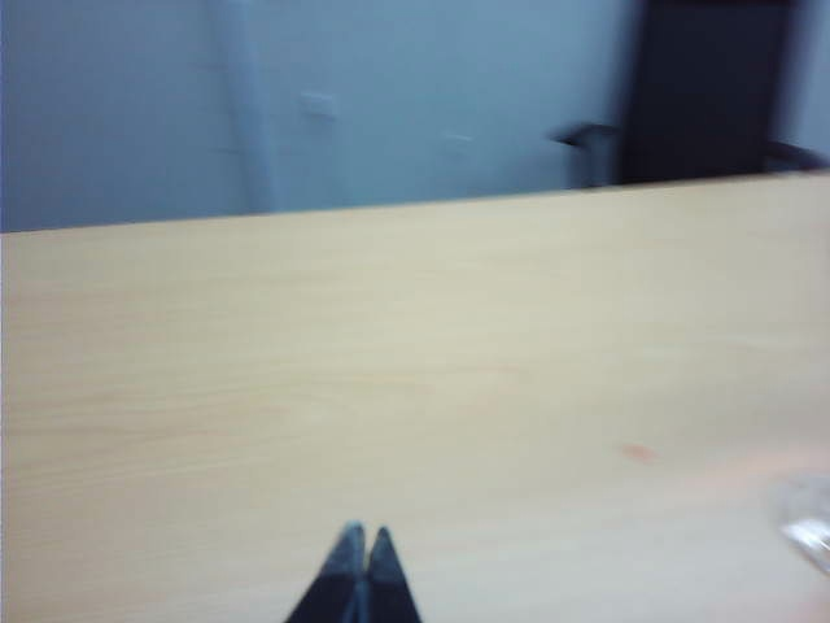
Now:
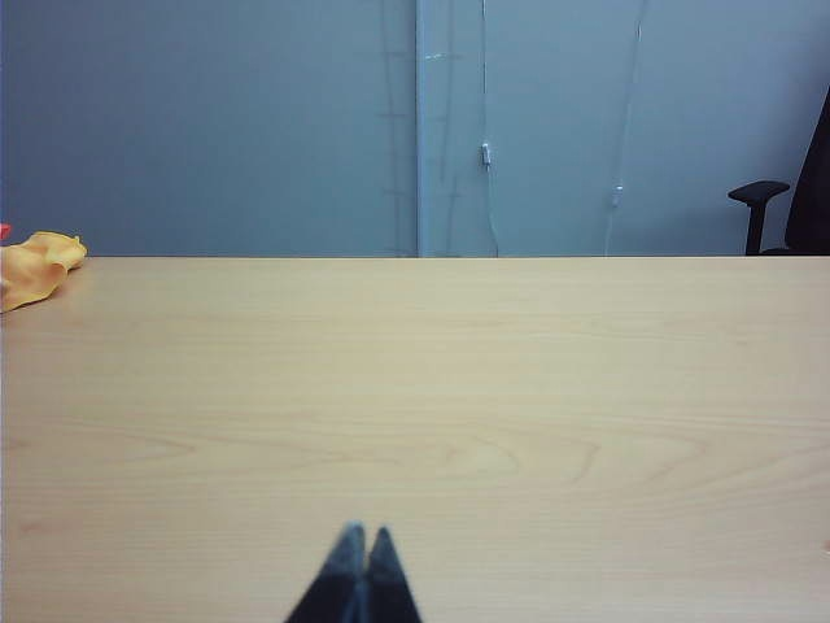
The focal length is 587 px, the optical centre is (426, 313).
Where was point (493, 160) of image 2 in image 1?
[331, 112]
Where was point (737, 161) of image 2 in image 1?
[563, 105]
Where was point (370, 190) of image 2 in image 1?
[202, 150]
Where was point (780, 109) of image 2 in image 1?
[596, 53]
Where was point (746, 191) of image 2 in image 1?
[571, 133]
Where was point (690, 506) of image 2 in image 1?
[498, 428]
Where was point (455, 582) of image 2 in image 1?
[268, 540]
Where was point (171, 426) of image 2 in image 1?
out of view
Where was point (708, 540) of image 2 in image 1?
[513, 456]
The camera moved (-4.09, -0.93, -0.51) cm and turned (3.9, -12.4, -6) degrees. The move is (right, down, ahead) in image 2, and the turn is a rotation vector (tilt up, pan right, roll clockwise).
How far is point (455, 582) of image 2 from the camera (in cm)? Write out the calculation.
Same point in image 1: (268, 540)
Lens distortion: small
Corrected for the turn = (268, 540) rotated by (-3.9, 12.4, 6) degrees = (372, 566)
Parallax in x = 372 - 455 = -83 px
Pixels from centre = 372 - 426 = -54 px
Depth = (focal length * move right - pixels from centre * move ahead) / parallax = (587 * (-4.09) - (-54) * (-0.51)) / (-83) = (-2400.83 - 27.54) / (-83) = -2428.37 / (-83) = 29.3 cm
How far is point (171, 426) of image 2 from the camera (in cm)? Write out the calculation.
Same point in image 1: out of view, so can't triangulate
Estimated depth: about 41.4 cm
